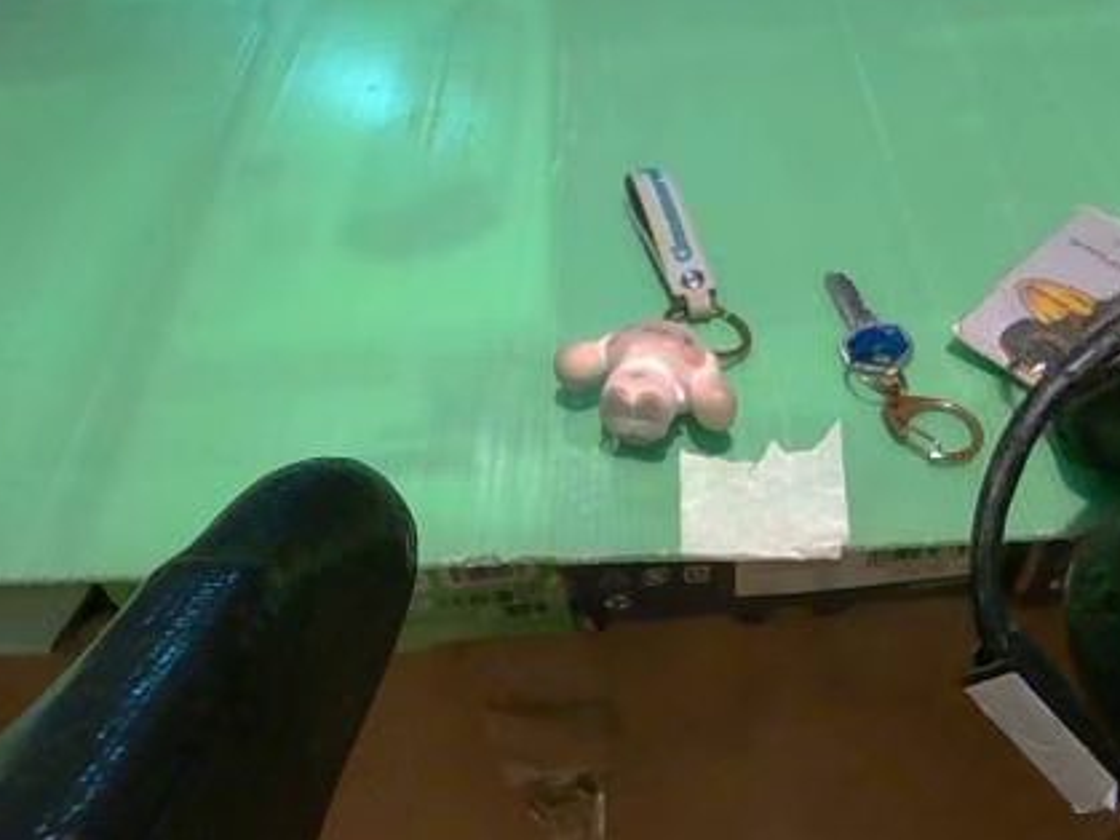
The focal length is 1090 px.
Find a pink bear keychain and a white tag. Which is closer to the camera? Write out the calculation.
Pink bear keychain: at (650, 370), depth ≈ 29.9 cm
White tag: at (656, 201), depth ≈ 37.6 cm
Comparison: 29.9 < 37.6
Closer: pink bear keychain
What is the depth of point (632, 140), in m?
0.42
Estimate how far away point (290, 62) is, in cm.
47.6
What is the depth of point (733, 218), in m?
0.38
